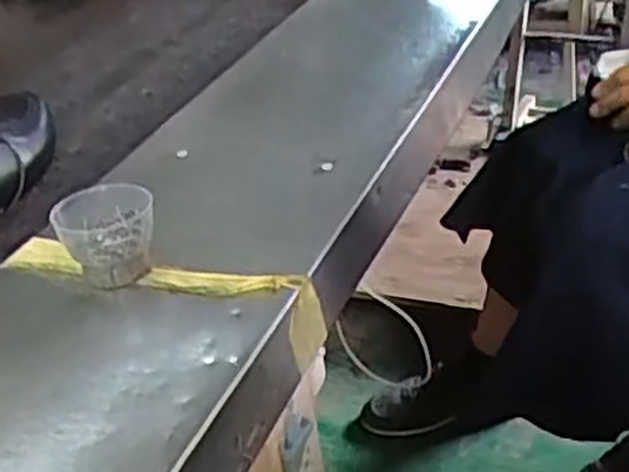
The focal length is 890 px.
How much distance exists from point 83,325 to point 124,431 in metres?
0.105

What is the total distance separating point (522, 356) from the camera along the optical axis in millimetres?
1011

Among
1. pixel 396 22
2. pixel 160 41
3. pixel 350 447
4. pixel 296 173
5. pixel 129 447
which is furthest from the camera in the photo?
pixel 350 447

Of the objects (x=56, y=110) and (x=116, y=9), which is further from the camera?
(x=116, y=9)

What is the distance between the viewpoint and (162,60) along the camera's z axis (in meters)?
1.065

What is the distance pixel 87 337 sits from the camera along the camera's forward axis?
548 mm

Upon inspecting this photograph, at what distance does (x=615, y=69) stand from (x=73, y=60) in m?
0.642

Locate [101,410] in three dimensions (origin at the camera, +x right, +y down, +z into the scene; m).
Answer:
(-0.116, 0.095, 0.492)

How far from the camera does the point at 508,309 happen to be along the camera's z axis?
1.145 meters

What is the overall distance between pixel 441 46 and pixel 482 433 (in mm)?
697

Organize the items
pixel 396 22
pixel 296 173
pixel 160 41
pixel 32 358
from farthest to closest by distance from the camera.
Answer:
pixel 160 41
pixel 396 22
pixel 296 173
pixel 32 358

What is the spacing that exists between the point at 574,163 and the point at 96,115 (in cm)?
54.1

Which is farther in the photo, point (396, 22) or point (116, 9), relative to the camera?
point (116, 9)

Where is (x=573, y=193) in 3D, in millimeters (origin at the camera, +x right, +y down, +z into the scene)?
(297, -49, 1012)

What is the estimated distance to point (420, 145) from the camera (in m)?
0.840

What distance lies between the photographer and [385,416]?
4.540 ft

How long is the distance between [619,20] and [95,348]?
7.635ft

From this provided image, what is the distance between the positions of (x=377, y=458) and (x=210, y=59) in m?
0.673

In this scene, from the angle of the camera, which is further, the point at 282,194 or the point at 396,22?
the point at 396,22

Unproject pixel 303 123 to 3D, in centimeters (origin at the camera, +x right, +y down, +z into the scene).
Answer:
(-1.0, -10.2, 80.9)

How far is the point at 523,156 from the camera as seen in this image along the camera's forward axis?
3.552ft

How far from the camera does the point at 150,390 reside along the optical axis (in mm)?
499

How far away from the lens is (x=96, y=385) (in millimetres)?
509
